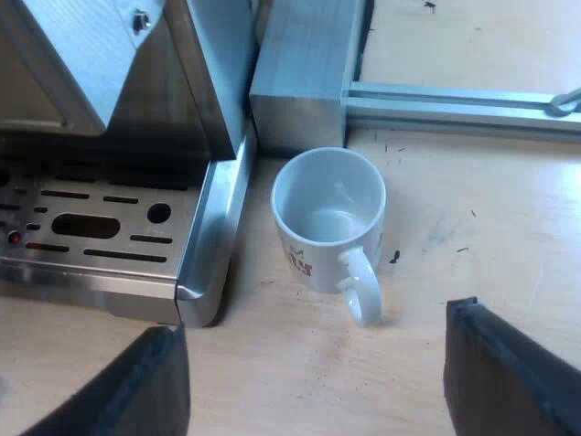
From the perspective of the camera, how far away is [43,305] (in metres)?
0.477

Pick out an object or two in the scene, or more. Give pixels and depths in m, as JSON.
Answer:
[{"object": "white mug", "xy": [327, 214], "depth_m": 0.468}]

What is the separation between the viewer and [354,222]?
1.513 feet

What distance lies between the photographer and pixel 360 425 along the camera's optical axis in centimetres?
40.6

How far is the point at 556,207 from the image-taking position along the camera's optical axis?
0.469 m

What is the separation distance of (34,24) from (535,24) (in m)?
0.504

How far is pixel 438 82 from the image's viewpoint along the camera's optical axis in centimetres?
54.2

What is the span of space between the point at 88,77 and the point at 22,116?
0.131 ft

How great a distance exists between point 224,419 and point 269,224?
0.542ft

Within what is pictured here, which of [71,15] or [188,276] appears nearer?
[71,15]

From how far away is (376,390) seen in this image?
41.6 cm

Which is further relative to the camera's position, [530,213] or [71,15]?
[530,213]

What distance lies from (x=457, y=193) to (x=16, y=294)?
377mm

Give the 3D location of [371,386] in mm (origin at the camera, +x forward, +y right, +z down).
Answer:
(417, 60, 126)

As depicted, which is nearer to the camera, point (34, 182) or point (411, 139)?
point (34, 182)

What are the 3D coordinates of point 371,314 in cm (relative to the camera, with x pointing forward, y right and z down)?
(38.9, 5.7, 6.8)

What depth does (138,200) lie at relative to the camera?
45.0 cm

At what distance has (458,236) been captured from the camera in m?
0.466
